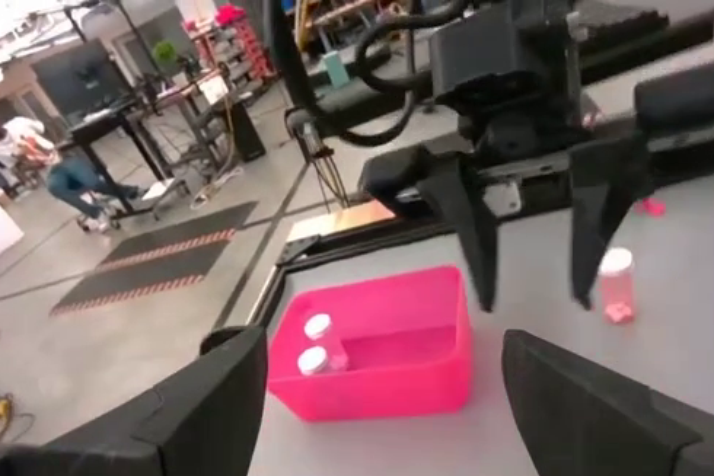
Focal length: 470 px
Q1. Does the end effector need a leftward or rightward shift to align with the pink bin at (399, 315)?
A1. I'd say right.

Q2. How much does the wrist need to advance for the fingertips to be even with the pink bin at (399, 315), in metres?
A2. That'd be 0.343 metres.

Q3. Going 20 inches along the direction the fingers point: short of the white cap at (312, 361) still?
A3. No.

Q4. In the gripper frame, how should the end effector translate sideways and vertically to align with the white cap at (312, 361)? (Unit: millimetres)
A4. Go 39 millimetres to the left and 167 millimetres down.

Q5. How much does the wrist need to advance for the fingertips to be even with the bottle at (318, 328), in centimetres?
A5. The bottle at (318, 328) is 31.1 centimetres ahead.

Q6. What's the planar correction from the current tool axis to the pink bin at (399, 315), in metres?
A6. The in-plane displacement from the gripper axis to the pink bin at (399, 315) amounts to 0.046 metres to the right and 0.157 metres down.

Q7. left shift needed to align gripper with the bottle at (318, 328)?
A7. Yes.

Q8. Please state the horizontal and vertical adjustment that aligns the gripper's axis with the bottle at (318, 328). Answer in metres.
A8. The sideways and vertical offset from the gripper's axis to the bottle at (318, 328) is 0.036 metres to the left and 0.156 metres down.

